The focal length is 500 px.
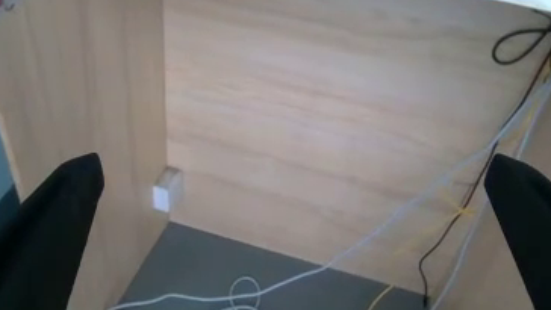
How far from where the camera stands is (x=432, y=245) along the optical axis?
1.21 metres

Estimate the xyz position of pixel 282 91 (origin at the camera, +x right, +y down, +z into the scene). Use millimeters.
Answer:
(12, -129, 1053)

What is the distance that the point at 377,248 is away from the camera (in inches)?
49.33

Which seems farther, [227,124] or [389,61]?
[227,124]

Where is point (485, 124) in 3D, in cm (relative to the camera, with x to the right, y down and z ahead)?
(40.4, -5.7, 99.6)

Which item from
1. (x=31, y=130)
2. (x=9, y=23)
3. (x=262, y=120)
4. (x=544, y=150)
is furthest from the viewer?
(x=262, y=120)

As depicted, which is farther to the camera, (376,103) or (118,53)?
(376,103)

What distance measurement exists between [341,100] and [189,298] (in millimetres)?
604

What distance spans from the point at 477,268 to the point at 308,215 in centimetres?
40.7

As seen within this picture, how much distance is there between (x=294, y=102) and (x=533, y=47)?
44.4 cm

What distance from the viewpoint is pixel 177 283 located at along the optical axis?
1245 mm

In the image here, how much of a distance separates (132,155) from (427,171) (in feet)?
2.04

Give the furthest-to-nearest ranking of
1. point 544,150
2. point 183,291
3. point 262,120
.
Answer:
point 183,291, point 262,120, point 544,150

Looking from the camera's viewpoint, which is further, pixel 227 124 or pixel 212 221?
pixel 212 221

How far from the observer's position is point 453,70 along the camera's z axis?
37.42 inches

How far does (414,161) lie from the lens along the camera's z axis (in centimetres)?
108.1

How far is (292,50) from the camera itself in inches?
39.26

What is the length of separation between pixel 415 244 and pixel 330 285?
0.24m

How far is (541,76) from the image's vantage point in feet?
2.96

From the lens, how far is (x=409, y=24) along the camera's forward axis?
92.2cm

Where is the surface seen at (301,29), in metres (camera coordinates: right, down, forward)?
(0.048, -0.234, 0.968)

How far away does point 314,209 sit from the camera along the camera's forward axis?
122.9 cm

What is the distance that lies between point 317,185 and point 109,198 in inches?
18.40
